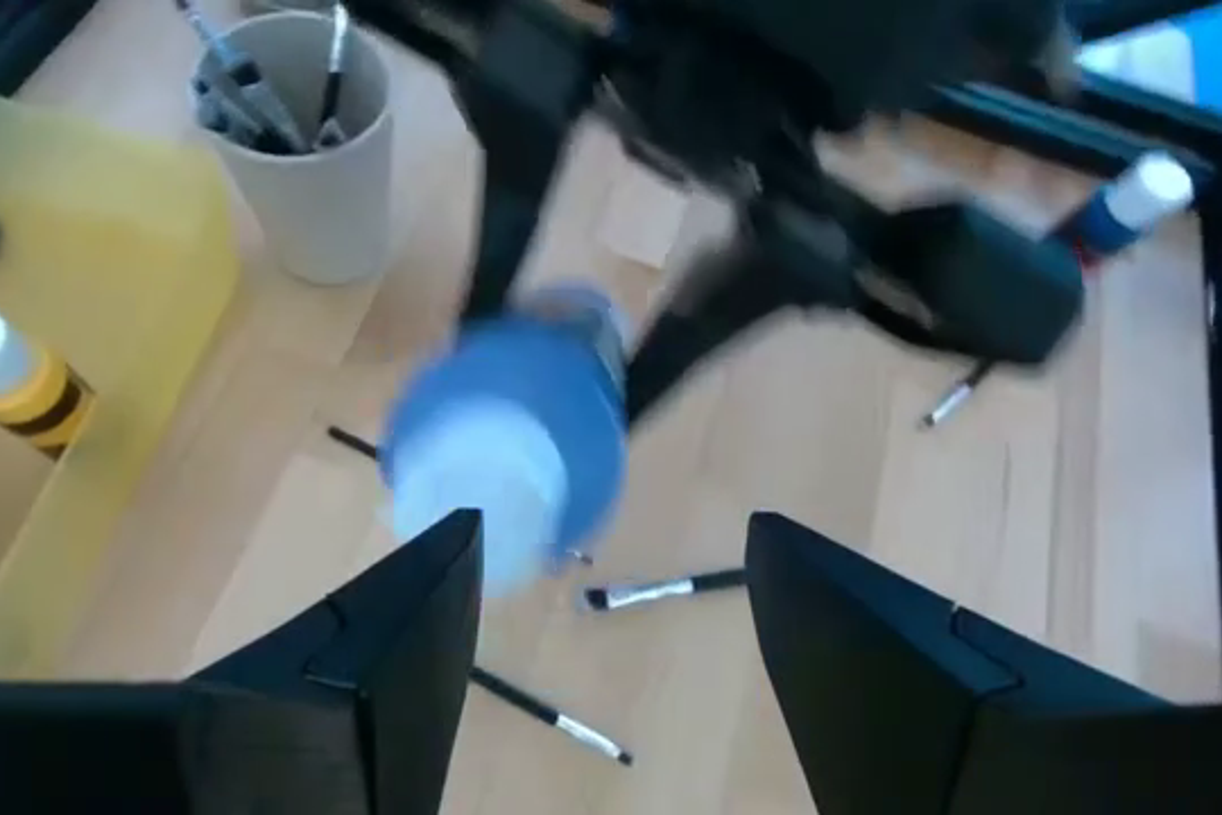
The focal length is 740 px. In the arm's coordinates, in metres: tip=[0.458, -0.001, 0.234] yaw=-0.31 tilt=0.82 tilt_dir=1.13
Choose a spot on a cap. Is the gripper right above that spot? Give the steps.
Cap: at (492, 462)
Where the gripper would land: (498, 695)
Gap right in the image ~ -0.018 m
Gap up in the image ~ 0.015 m
Image right, in the arm's axes = (cos(yaw), sin(yaw)) = (cos(-0.31), sin(-0.31)) = (0.952, -0.305)
Image up, in the arm's axes = (-sin(yaw), cos(yaw)) = (0.305, 0.952)
Move = gap right * image right + gap up * image up = -0.018 * (0.952, -0.305) + 0.015 * (0.305, 0.952) = (-0.013, 0.020) m
Goal = tip + move = (0.458, -0.001) + (-0.013, 0.020) = (0.445, 0.019) m
Distance to move = sqrt((-0.013)**2 + 0.020**2) = 0.024 m
Lined up (within 0.02 m)? 0.024 >= 0.02, so no
